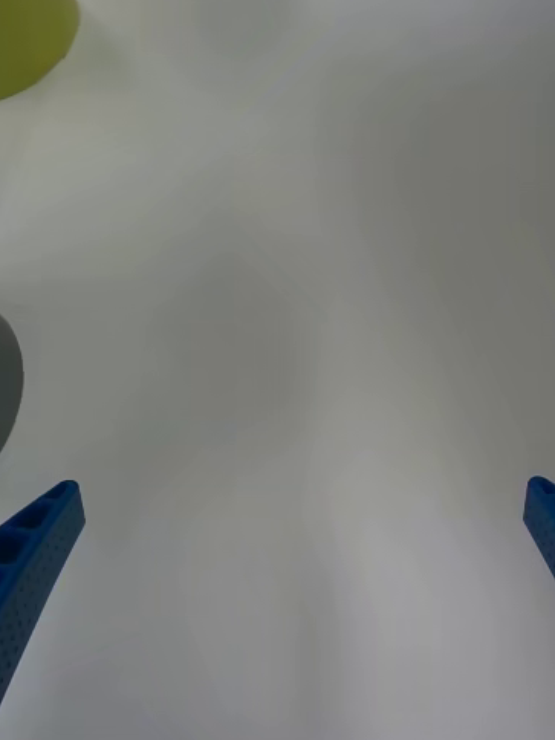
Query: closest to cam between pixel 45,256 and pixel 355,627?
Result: pixel 355,627
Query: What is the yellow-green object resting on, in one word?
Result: Surface
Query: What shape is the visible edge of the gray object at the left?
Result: Its visible edge is curved and rounded.
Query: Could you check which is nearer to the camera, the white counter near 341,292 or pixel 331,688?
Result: pixel 331,688
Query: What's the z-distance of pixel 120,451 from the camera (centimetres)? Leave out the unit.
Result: 38.2
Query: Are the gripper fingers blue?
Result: Yes, they are blue.
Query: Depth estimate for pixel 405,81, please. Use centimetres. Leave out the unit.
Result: 44.9
